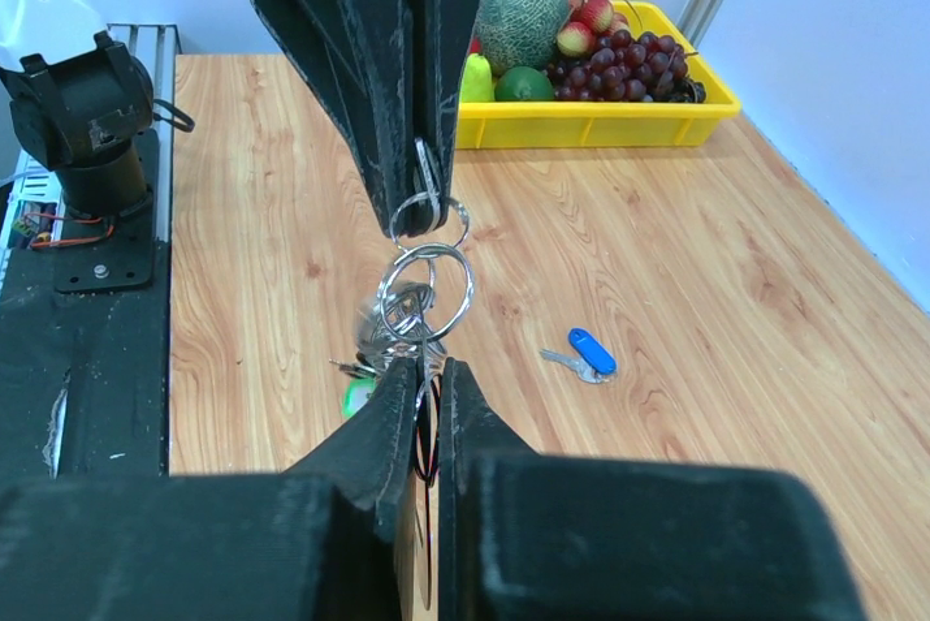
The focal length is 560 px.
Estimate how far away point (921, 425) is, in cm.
47.2
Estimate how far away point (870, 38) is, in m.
0.605
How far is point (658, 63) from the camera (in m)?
0.607
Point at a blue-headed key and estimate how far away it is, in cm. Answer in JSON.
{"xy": [588, 348], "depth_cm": 46.4}
